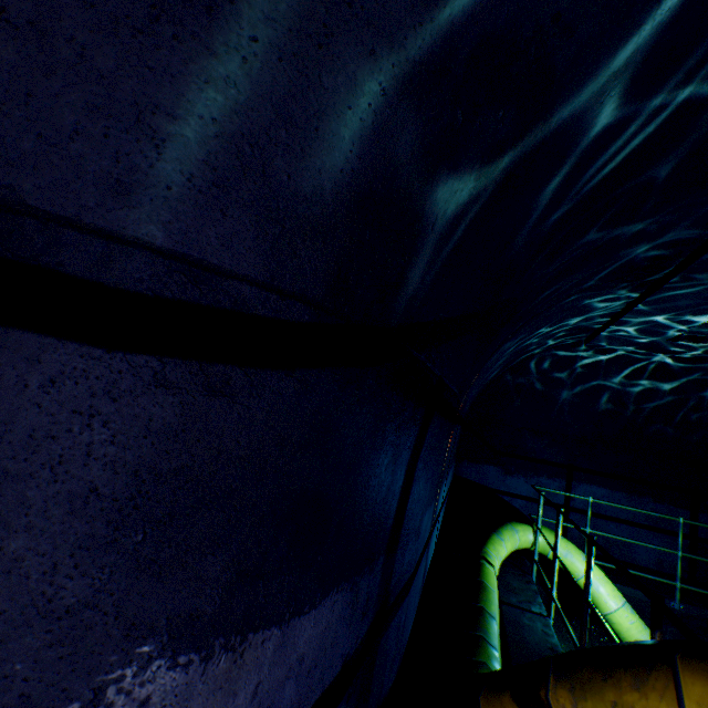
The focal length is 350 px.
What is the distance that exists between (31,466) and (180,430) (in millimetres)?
271

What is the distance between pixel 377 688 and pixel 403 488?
117cm

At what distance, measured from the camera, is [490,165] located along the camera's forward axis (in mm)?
1151

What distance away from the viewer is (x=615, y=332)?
16.9ft

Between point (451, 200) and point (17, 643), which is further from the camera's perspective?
point (451, 200)

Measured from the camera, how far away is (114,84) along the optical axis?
67cm

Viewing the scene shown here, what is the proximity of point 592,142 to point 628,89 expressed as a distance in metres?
0.18

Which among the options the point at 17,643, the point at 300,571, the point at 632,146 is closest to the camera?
the point at 17,643

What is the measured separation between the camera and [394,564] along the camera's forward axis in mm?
1918

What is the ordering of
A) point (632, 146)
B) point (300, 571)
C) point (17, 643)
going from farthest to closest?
point (632, 146) > point (300, 571) > point (17, 643)

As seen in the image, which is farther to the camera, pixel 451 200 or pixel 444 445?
pixel 444 445

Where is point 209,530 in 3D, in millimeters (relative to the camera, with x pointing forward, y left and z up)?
(860, 351, -429)

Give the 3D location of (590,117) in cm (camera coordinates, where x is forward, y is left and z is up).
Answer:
(131, -88, 88)

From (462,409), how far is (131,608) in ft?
13.7

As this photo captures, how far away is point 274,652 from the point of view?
3.35 feet

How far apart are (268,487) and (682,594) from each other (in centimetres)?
824

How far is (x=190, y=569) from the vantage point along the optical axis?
0.84 meters

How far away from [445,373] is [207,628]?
1564 millimetres

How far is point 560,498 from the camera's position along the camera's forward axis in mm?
7359

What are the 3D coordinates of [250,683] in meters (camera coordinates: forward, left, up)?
(0.97, 0.28, -0.90)

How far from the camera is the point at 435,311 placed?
143cm

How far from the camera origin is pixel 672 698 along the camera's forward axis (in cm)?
114
